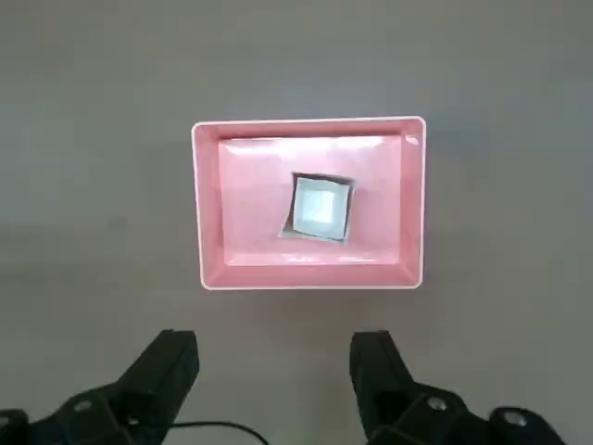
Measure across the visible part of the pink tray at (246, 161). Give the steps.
True size ≈ 32.1 cm
Opposite edges: (197, 203), (423, 202)
Size in pixels = √((423 − 197)² + (203 − 202)²) = 226 px
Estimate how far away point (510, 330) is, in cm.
61.9
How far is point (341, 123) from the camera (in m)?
0.501
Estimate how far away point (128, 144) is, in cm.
60.2
